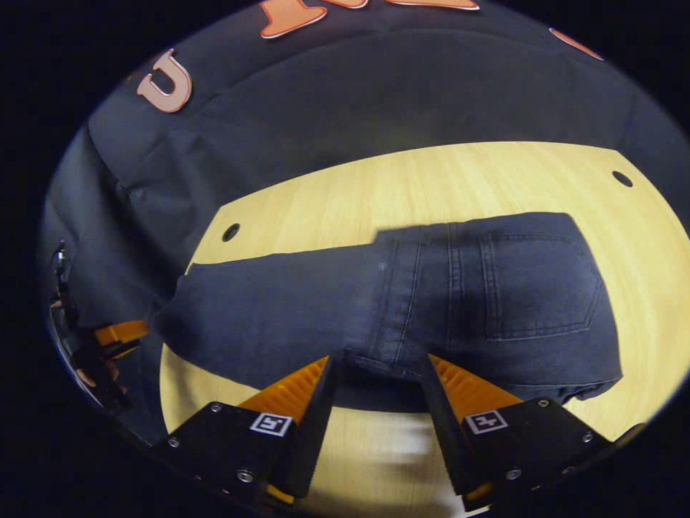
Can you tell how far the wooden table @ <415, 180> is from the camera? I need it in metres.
0.366 m.
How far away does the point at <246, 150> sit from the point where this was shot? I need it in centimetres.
46.1 cm.
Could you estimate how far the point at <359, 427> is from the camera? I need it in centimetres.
17.2 cm.
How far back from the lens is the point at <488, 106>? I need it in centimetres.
26.6 cm.
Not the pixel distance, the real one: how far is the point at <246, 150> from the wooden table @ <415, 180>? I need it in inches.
15.7 in.
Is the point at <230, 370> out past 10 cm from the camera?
Yes.
